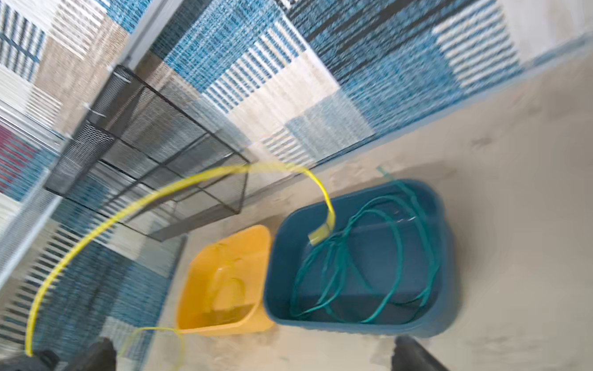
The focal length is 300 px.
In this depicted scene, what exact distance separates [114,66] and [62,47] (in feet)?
0.451

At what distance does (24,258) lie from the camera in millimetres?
589

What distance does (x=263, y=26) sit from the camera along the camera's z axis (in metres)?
0.450

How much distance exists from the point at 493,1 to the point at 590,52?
4.67 inches

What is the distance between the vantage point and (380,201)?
414 millimetres

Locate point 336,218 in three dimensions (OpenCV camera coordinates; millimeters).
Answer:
(56, 47, 463)

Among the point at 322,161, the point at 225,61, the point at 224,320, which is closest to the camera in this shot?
the point at 225,61

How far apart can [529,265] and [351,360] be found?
0.681 ft

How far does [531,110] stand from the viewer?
0.404 meters

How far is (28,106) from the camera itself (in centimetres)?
61.1

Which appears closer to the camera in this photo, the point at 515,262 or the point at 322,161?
the point at 515,262

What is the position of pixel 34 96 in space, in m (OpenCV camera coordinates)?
(-0.581, -0.185, 0.587)

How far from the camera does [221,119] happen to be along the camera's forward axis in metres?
0.598

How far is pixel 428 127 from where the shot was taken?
1.609 feet

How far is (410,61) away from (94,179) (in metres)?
0.788

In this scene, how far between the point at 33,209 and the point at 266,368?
1.927ft

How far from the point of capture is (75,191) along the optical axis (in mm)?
710

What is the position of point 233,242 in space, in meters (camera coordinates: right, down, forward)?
(-0.129, 0.106, 0.581)

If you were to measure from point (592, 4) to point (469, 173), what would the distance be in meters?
0.220

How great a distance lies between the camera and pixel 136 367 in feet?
2.320

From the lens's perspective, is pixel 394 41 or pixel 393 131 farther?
pixel 393 131

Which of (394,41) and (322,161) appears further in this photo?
(322,161)

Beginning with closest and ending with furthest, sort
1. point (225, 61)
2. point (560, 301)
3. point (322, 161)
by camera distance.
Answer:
point (560, 301) → point (225, 61) → point (322, 161)
